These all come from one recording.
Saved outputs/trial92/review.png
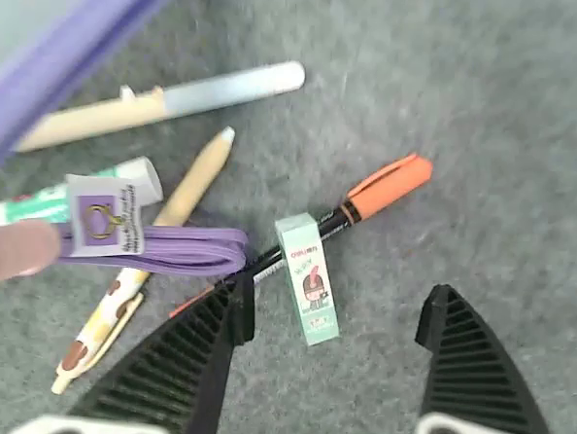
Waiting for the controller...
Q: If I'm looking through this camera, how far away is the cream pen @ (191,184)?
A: 0.199 metres
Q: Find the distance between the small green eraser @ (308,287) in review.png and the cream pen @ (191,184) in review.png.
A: 0.070 metres
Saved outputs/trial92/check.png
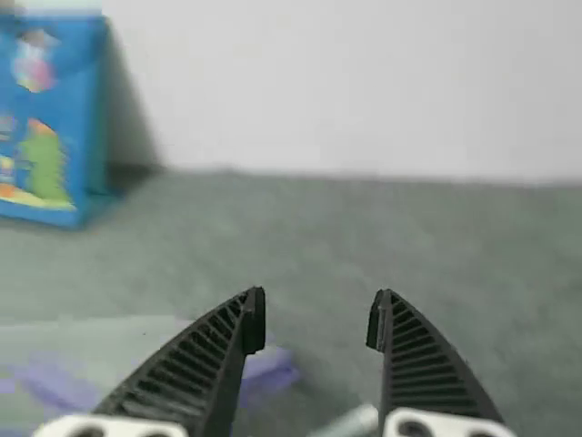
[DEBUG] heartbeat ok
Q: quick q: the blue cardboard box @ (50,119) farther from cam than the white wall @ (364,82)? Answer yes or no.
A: Yes
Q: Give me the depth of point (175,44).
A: 0.480 metres
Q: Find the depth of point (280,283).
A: 0.387 metres
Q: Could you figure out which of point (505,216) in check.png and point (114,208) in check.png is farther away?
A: Point (114,208) in check.png
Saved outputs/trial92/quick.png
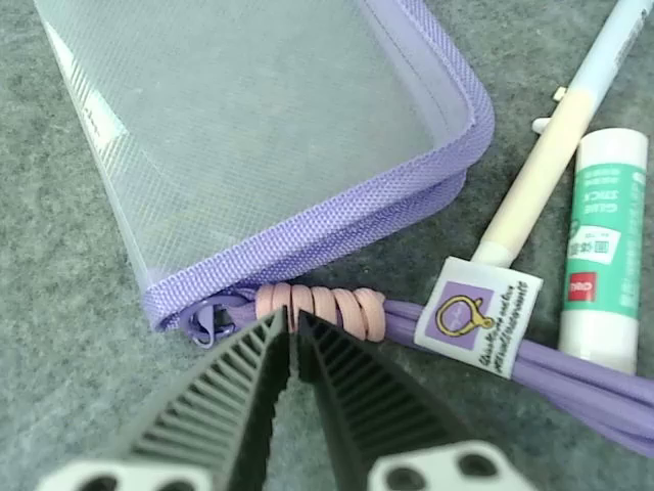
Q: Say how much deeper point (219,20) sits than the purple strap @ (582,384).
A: 0.065 metres
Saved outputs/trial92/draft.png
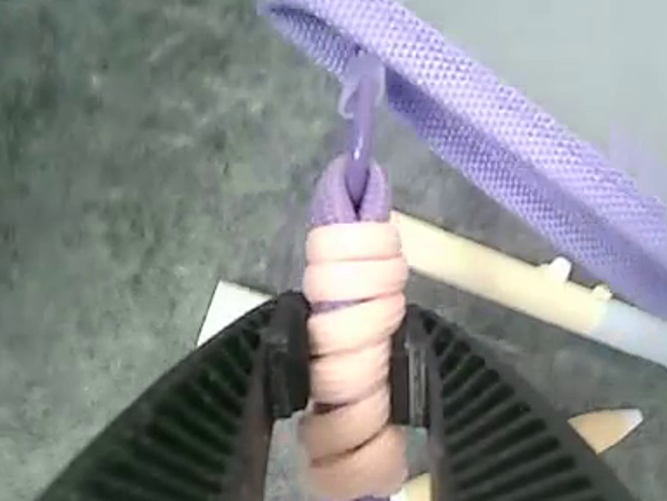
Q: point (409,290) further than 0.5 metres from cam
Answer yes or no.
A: No
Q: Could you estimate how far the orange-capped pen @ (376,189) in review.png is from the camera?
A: 0.209 metres
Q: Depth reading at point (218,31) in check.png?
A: 0.455 metres
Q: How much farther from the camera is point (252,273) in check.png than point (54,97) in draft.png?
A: 0.211 metres
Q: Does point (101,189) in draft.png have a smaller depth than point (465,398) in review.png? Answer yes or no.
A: No
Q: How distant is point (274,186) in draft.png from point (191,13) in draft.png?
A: 0.047 metres
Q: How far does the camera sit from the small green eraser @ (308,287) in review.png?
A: 0.195 metres
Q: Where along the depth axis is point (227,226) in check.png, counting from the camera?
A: 0.472 metres
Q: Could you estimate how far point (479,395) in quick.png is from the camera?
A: 0.147 metres
